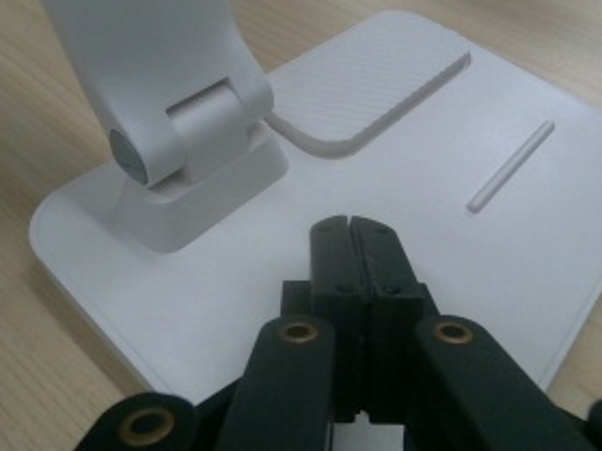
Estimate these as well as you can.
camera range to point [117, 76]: 9.4 cm
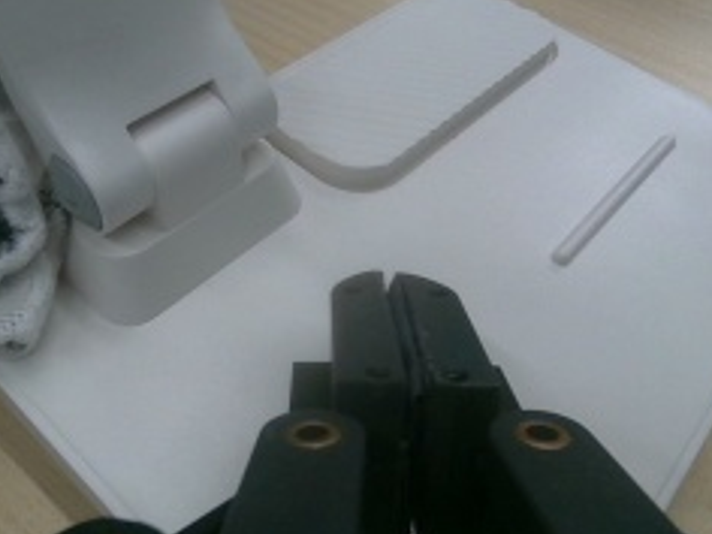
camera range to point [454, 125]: 15.4 cm
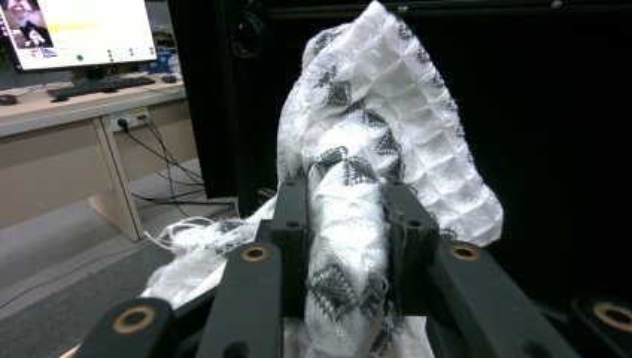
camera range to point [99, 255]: 158.7 cm
